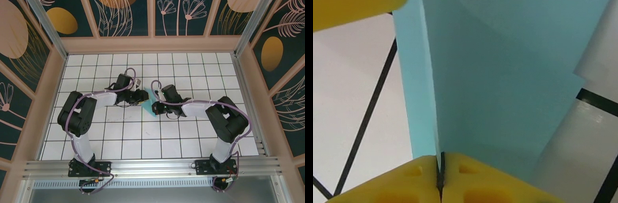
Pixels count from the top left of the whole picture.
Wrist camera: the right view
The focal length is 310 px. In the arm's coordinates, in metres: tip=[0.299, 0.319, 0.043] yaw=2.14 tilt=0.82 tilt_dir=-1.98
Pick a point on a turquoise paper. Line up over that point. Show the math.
Turquoise paper: pixel (521, 23)
Going straight down, the gripper lands at: (472, 163)
Offset right in the picture ~ 0.021 m
Offset up in the picture ~ 0.049 m
Picture right, in the arm's axes = (cos(yaw), sin(yaw)) = (cos(2.14), sin(2.14)) = (-0.539, 0.842)
Picture up, in the arm's axes = (-sin(yaw), cos(yaw)) = (-0.842, -0.539)
Move = offset right * picture right + offset up * picture up = 0.021 * (-0.539, 0.842) + 0.049 * (-0.842, -0.539) = (-0.053, -0.009) m
New position = tip + move = (0.299, 0.319) + (-0.053, -0.009) = (0.246, 0.310) m
Length of the move = sqrt((-0.053)**2 + (-0.009)**2) = 0.054 m
Lined up before moving (within 0.02 m)? 0.054 >= 0.02, so no
